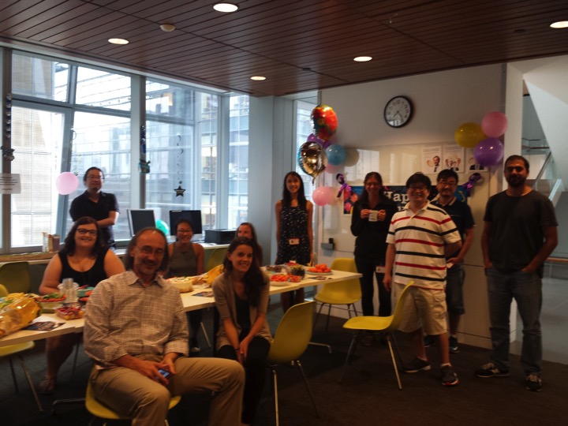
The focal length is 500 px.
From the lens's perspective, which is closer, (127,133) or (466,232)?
(466,232)

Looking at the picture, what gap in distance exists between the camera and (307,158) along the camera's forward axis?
19.4 ft

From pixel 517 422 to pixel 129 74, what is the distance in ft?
20.3

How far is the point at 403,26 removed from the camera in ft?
13.4

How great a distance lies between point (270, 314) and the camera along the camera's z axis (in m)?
6.45

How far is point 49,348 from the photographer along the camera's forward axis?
3721 mm

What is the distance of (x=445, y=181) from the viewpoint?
187 inches

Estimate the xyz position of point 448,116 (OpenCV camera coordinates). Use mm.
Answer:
(1768, -1039, 5387)

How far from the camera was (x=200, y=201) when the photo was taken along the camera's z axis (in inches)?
321

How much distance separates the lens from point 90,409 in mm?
2400

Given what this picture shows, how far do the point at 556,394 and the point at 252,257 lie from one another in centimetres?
265

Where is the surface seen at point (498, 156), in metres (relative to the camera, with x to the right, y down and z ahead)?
(2.10, -0.55, 4.89)

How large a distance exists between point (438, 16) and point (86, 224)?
9.95 feet

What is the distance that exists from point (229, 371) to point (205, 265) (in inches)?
161

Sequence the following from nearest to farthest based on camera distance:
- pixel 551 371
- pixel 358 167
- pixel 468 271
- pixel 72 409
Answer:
1. pixel 72 409
2. pixel 551 371
3. pixel 468 271
4. pixel 358 167

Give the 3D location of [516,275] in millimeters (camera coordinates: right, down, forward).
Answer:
(1838, 496, 3965)

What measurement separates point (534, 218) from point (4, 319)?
143 inches

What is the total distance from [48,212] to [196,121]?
278 cm

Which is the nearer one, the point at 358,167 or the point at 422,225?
the point at 422,225

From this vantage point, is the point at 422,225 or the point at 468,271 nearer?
the point at 422,225

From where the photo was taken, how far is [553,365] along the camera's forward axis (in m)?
4.56

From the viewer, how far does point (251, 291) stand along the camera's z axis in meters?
3.30

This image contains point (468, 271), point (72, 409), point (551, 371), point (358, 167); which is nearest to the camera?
point (72, 409)
